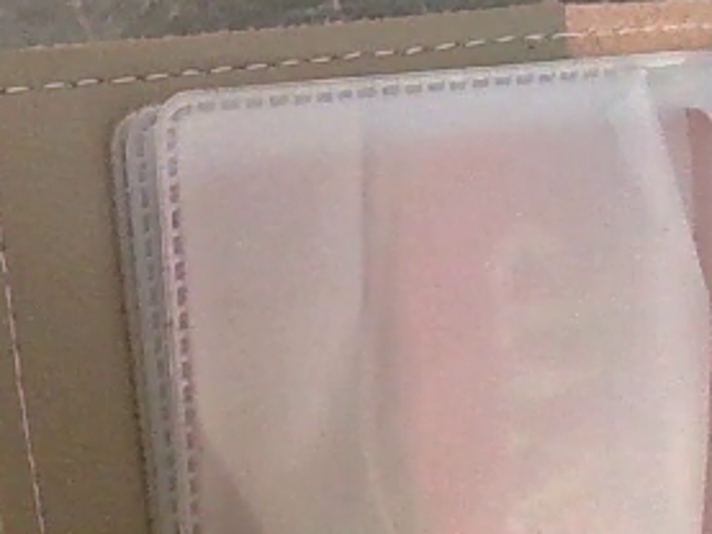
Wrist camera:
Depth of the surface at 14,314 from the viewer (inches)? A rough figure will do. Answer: Around 3 in.
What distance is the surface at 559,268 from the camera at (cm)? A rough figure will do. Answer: Around 10 cm.
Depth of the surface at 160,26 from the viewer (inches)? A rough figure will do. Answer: Around 4 in.
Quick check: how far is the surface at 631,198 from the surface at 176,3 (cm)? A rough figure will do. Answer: Around 5 cm.
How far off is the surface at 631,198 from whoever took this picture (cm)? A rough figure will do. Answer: Around 10 cm.
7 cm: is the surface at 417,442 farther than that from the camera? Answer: Yes.
